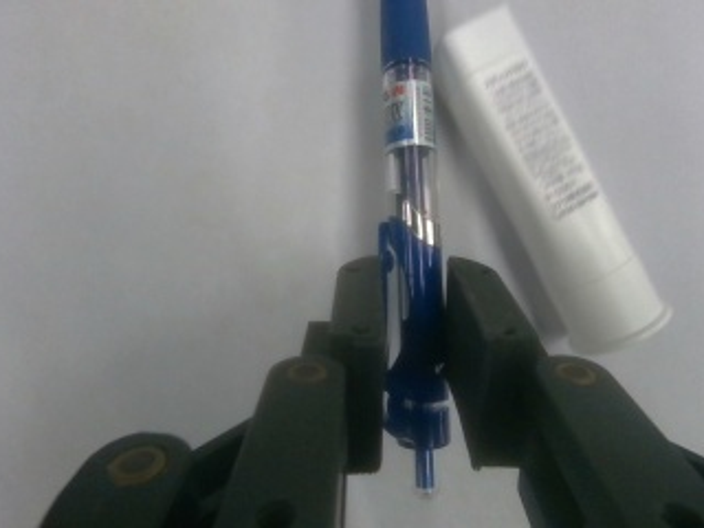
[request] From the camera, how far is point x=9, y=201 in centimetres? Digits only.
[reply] 12.2
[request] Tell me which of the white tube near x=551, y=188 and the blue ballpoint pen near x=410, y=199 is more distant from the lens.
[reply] white tube
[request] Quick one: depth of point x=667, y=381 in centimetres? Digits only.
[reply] 14.2
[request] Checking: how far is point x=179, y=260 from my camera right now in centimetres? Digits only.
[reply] 12.7
